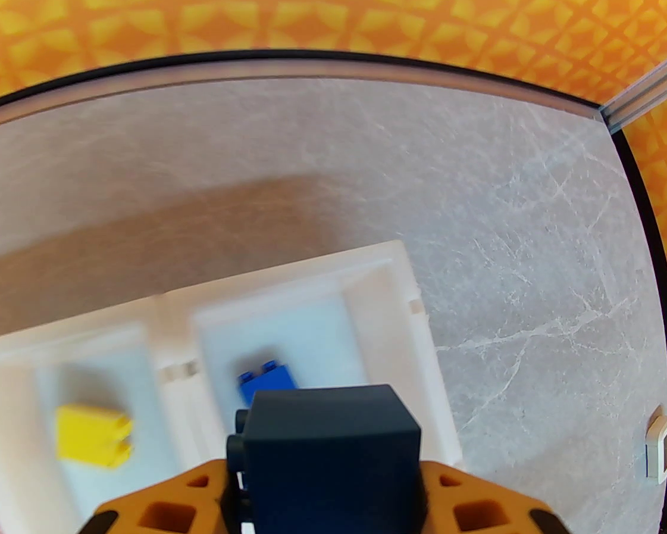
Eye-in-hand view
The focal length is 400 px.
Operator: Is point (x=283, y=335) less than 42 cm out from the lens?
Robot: Yes
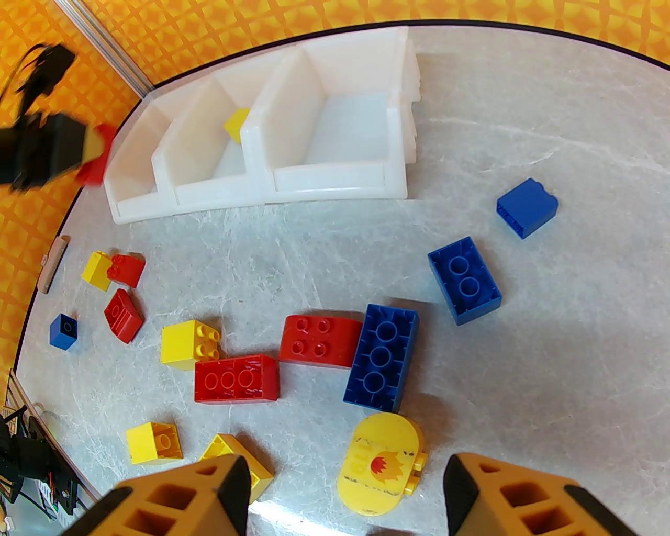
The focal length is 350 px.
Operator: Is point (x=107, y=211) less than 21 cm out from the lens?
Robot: No
